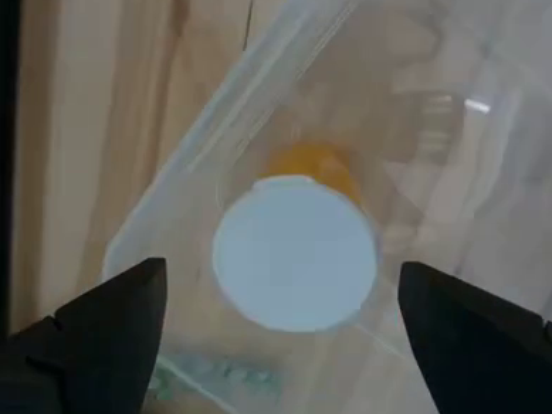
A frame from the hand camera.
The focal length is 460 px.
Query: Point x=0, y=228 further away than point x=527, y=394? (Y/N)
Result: Y
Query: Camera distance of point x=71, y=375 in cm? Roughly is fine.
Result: about 6cm
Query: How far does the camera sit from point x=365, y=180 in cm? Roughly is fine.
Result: about 18cm
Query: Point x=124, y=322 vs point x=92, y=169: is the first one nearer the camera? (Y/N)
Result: Y
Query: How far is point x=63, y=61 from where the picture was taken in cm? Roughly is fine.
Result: about 18cm
